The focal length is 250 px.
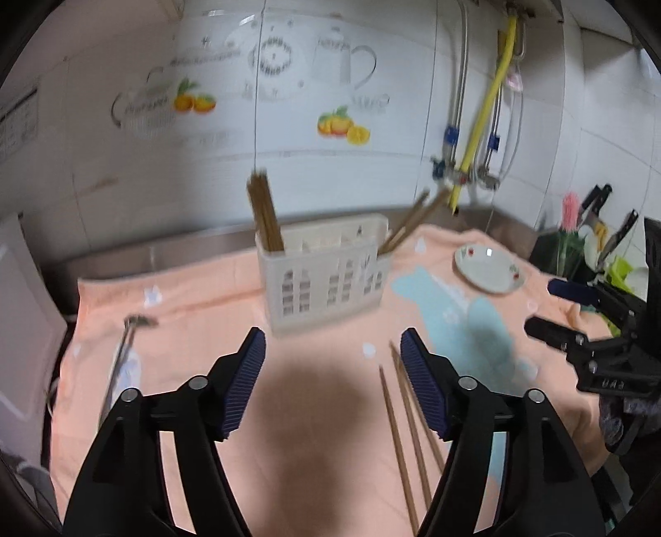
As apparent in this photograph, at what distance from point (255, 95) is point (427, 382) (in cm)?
39.4

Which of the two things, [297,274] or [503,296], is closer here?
[297,274]

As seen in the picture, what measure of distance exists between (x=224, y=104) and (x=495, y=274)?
0.641m

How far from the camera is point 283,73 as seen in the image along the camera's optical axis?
0.293 meters

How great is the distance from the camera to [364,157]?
427 millimetres

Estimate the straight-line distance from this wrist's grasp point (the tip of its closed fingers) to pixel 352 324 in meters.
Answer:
0.266

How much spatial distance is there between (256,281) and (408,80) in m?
0.455

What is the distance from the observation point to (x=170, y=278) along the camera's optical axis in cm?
36.7

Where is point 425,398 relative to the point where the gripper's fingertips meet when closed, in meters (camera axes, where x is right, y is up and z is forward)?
(0.035, -0.015, -0.049)

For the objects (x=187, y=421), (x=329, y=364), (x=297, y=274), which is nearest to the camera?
(x=187, y=421)

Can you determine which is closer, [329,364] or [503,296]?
[329,364]

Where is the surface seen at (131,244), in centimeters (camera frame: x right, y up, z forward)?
(-33.0, 3.7, 32.2)

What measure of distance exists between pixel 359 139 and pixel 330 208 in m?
0.137

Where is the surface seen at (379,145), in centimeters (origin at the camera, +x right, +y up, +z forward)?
(8.6, 22.3, 42.3)

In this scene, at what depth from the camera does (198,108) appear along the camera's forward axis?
0.275m

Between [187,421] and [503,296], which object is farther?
[503,296]

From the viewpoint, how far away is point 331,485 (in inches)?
7.42

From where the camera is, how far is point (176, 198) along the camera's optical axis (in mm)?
337

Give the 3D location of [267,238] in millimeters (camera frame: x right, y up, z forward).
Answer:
(-66, 30, 254)

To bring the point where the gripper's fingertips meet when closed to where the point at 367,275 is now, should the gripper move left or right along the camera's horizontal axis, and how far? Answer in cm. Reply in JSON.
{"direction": "right", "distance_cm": 5.0}

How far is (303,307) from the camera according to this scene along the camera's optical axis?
0.336m

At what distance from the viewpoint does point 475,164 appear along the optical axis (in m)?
0.499

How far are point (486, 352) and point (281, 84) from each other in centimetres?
52.5

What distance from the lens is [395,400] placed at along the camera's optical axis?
0.282m

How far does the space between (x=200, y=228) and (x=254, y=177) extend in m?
0.239

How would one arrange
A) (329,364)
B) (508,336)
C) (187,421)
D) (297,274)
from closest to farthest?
1. (187,421)
2. (297,274)
3. (329,364)
4. (508,336)

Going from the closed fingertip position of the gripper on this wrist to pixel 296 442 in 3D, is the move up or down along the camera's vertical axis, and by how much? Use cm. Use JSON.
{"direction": "down", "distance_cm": 15.7}
